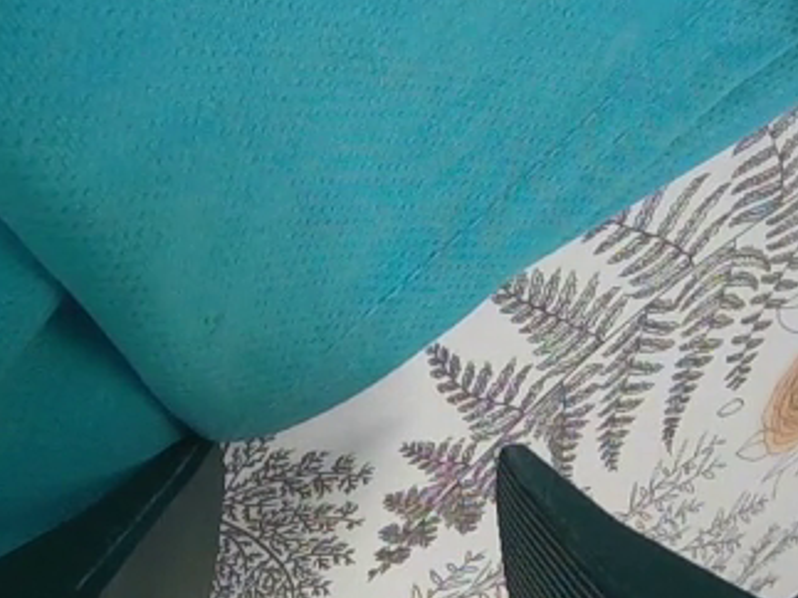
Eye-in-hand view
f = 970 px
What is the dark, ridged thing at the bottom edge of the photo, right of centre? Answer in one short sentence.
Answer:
It is one of your gripper's fingers.
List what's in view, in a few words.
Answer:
Teal fabric, plant-patterned surface, dark gripper fingers
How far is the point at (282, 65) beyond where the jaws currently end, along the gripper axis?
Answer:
0.8 centimetres
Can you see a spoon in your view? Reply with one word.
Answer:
No
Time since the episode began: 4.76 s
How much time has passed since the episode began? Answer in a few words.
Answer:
4.76 s
